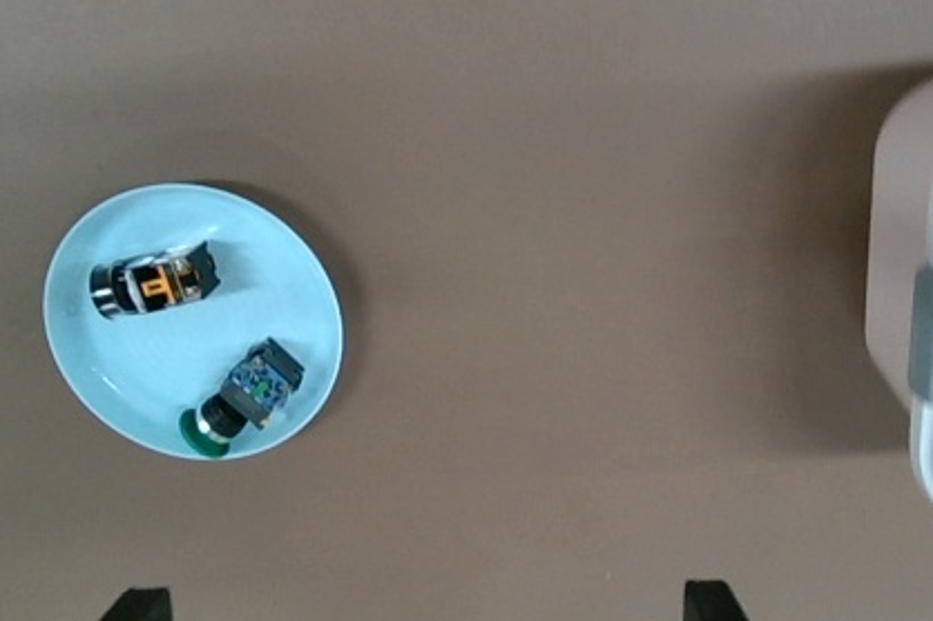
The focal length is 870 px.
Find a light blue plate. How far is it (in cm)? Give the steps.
Position in the image: (137, 367)
Edges: (45, 320), (340, 320)
Span in the image = 340 - 45 = 295 px
Real span ≈ 18.5 cm
Depth = focal length * real span / span in the image = 870 * 18.5 / 295 = 54.6 cm
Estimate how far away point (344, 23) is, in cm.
49.0
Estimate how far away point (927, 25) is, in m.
0.486
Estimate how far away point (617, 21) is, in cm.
48.8
